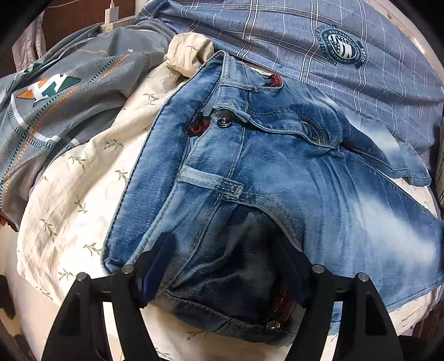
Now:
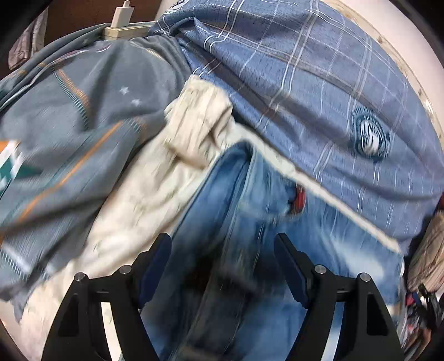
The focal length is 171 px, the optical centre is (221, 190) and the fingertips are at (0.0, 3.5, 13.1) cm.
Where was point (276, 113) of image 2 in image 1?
[250, 43]
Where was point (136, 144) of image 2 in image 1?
[145, 67]
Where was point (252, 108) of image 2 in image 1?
[231, 45]
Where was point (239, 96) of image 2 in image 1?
[219, 40]
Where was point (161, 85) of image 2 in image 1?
[156, 45]
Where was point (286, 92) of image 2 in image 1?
[251, 24]
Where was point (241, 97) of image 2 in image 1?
[220, 40]
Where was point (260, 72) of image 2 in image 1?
[227, 18]
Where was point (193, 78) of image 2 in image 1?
[179, 34]
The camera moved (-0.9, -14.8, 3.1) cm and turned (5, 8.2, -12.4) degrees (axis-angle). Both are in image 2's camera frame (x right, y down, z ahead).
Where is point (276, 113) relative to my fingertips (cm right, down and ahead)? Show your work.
In image 1: (250, 43)
Lens distortion: too large to triangulate
Depth ≈ 27.9 cm
Right of the camera ≈ 10.2 cm
Down from the camera ≈ -14.2 cm
Offset = (right, down, depth) − fingertips = (10.2, -14.2, 27.9) − (0.0, 3.5, 13.1) = (10.2, -17.7, 14.8) cm
Would closing now pinch that exact spot? no
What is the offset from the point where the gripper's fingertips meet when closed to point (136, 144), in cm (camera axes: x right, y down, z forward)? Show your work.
In image 1: (145, 67)
Lens distortion: too large to triangulate
Depth ≈ 16.0 cm
Right of the camera ≈ -9.0 cm
Down from the camera ≈ -4.9 cm
Offset = (right, down, depth) − fingertips = (-9.0, -4.9, 16.0) − (0.0, 3.5, 13.1) = (-9.0, -8.4, 2.9) cm
Would closing now pinch that exact spot? no
